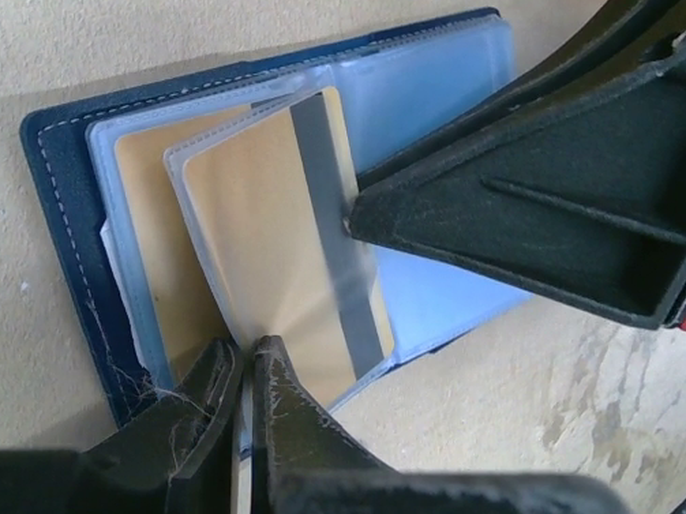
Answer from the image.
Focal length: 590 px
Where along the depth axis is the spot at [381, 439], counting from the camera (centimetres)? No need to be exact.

Around 20 centimetres.

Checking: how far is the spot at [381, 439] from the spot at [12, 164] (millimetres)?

Around 142 millimetres.

